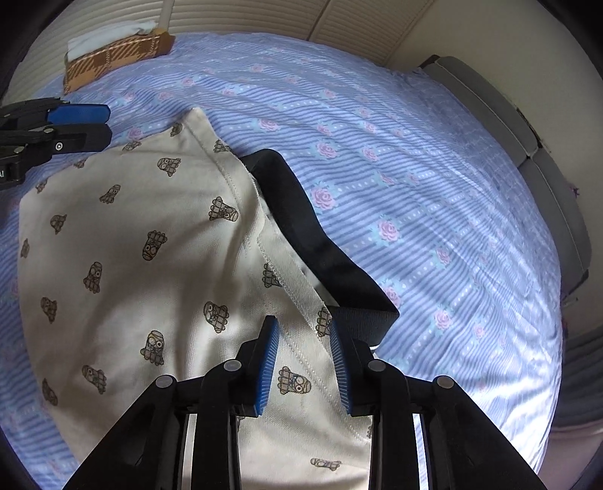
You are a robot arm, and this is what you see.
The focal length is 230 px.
depth of the cream printed garment seen at (150, 264)	4.7 in
the bed seen at (433, 189) camera range	11.5 in
d_depth(the spot at (201, 181), the spot at (137, 381))	1.7 in
sensor-to-spot at (401, 212) distance	8.7 in
camera range gap the spot at (434, 320) over the spot at (226, 267)	2.1 in
range the bed seen at (433, 189) to the cream printed garment seen at (150, 264)	13.7 in
the spot at (238, 198) depth estimate	5.6 in
the spot at (118, 304) depth from viewpoint	4.2 in
